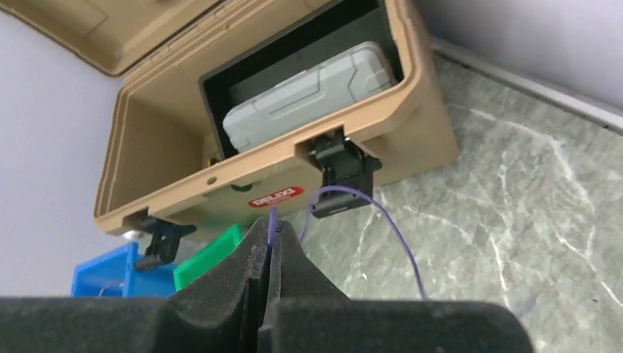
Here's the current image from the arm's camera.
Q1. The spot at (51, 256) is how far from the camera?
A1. About 73 centimetres.

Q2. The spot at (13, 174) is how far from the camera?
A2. About 63 centimetres.

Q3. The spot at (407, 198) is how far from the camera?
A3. About 49 centimetres.

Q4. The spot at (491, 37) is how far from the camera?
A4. About 51 centimetres.

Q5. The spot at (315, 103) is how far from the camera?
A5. About 44 centimetres.

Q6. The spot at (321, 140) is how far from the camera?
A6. About 38 centimetres.

